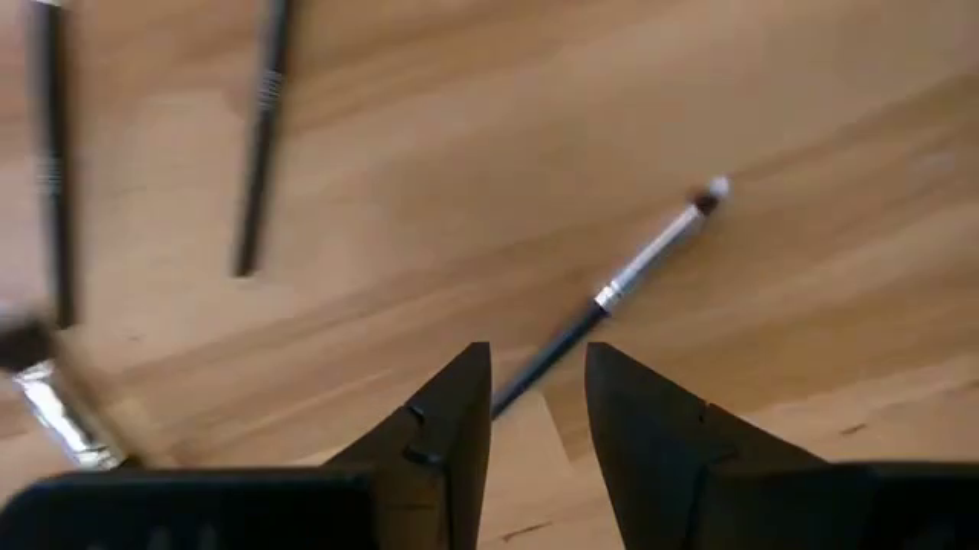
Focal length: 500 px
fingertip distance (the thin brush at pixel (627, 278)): 5.7 cm.
